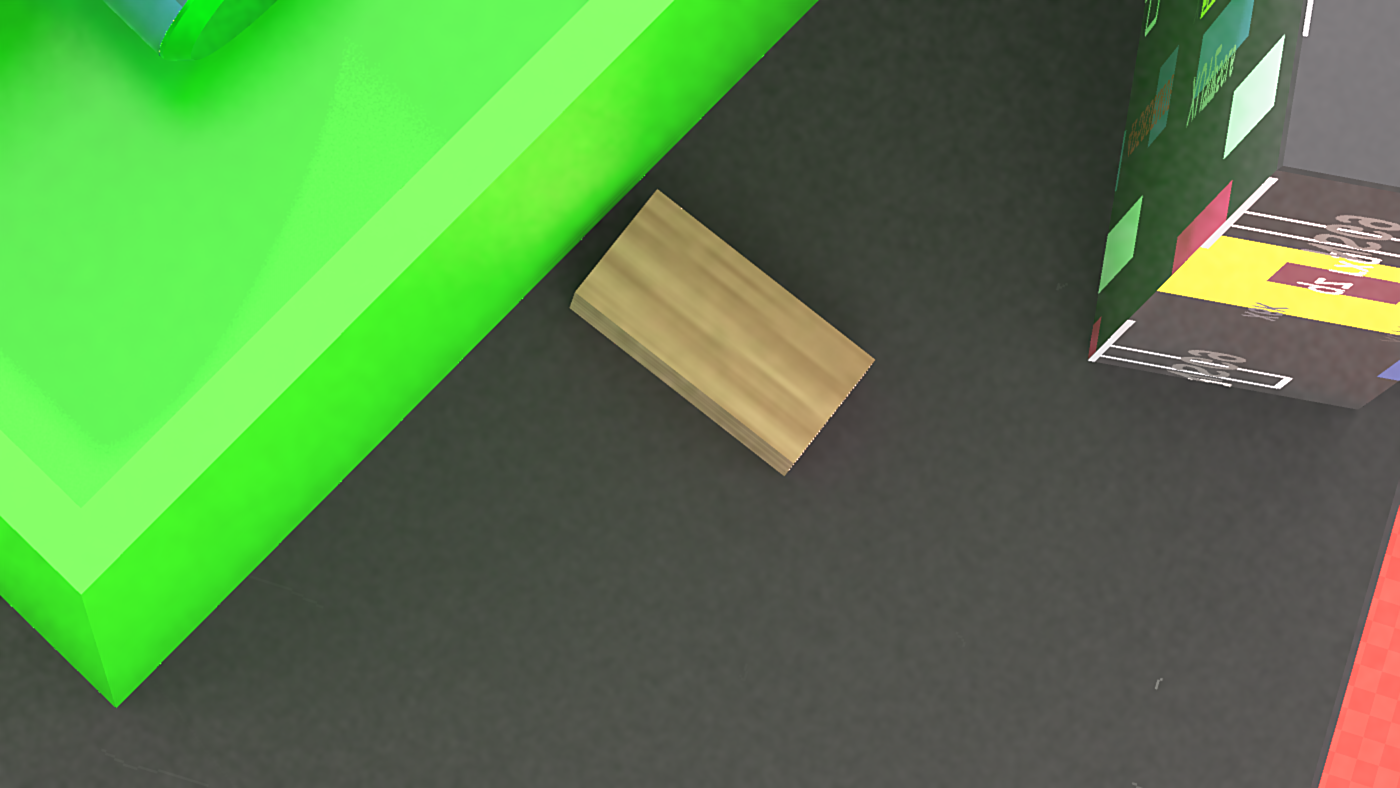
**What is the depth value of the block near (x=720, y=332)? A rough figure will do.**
114 cm

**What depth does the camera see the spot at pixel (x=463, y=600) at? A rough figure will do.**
114 cm

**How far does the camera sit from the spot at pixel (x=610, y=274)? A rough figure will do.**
114 cm

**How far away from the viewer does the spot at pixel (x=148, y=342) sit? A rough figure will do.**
114 cm

